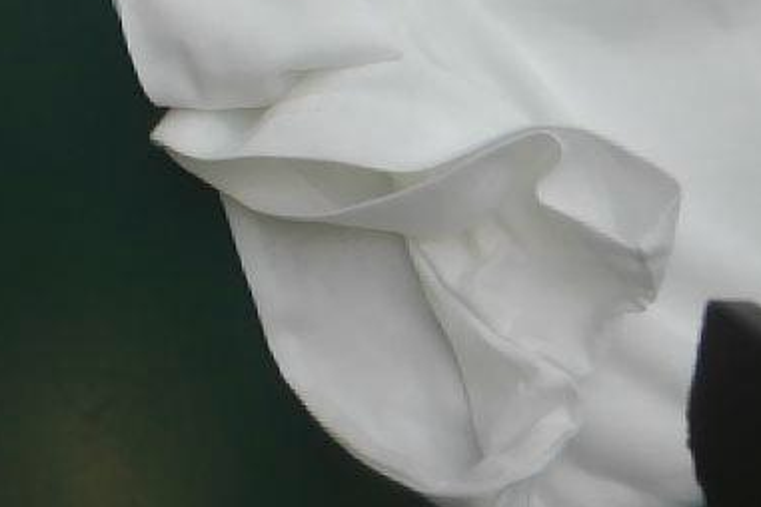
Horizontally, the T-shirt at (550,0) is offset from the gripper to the right.
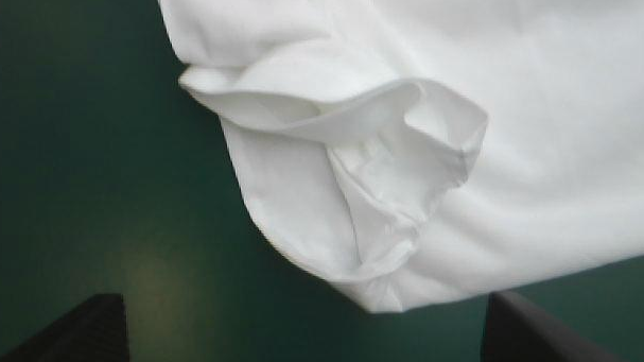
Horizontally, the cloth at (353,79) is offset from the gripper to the right.
